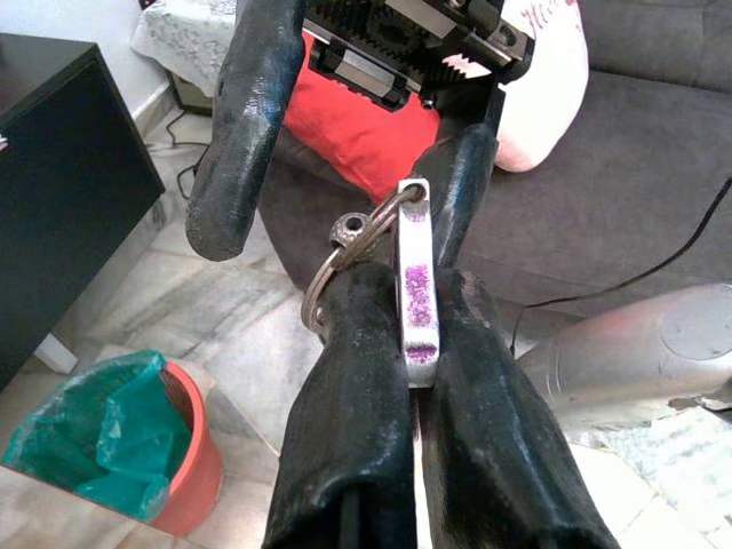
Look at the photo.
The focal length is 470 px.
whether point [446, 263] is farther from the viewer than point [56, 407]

No

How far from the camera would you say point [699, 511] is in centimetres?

83.1

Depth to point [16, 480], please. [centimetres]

17.3

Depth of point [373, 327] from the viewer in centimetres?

7.4

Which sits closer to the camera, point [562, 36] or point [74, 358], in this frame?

point [562, 36]

